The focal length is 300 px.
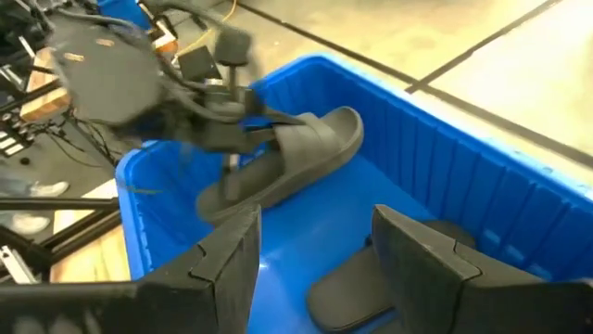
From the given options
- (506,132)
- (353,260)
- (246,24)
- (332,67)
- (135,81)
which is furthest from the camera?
(246,24)

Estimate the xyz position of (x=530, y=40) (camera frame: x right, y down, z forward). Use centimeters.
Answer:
(166.3, -87.7, 210.8)

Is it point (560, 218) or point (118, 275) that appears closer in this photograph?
point (560, 218)

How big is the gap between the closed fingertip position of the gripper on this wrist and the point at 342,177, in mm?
529

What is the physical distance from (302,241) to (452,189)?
0.871 feet

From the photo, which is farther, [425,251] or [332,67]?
[332,67]

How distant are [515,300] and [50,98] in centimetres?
186.8

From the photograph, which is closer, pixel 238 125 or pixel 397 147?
pixel 238 125

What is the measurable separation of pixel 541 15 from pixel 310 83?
266.3 centimetres

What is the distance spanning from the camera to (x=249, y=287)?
3.40 inches

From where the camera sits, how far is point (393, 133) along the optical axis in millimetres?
500

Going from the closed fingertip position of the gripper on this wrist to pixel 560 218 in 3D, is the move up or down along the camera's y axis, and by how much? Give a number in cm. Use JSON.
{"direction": "down", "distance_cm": 3.7}

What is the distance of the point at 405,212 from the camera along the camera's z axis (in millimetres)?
539

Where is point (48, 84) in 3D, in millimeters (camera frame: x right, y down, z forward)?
(-1243, -405, 1513)

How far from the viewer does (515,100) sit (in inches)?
70.30

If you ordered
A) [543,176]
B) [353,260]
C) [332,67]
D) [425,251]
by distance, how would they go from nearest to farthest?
1. [425,251]
2. [543,176]
3. [353,260]
4. [332,67]

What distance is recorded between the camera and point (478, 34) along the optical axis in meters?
2.32

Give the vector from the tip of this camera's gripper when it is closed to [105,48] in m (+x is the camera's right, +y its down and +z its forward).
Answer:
(-0.156, -0.108, 0.120)

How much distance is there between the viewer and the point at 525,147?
155.8cm

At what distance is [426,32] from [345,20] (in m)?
0.89

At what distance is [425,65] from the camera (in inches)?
88.48

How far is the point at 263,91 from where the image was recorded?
58.4 cm

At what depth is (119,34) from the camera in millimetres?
236

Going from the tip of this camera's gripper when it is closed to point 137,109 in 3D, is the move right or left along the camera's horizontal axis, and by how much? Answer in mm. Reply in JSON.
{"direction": "left", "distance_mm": 143}

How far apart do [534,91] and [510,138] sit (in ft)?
1.44

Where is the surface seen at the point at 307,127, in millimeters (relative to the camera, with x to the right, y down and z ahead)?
(14, -42, 343)

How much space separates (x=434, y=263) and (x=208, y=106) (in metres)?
0.26
